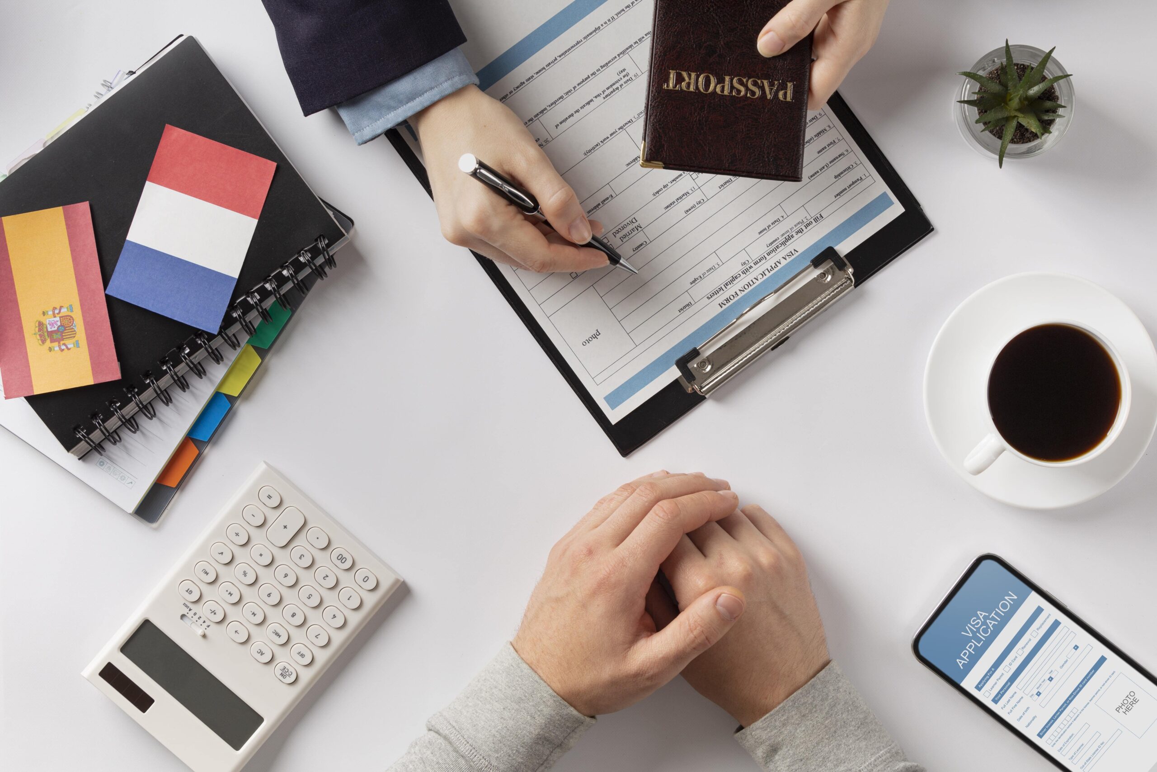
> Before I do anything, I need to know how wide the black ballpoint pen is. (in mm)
9
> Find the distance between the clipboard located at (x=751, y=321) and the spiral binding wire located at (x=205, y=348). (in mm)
329
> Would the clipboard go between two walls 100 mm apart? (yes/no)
no
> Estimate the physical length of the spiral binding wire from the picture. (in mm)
193
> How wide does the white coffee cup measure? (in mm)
78
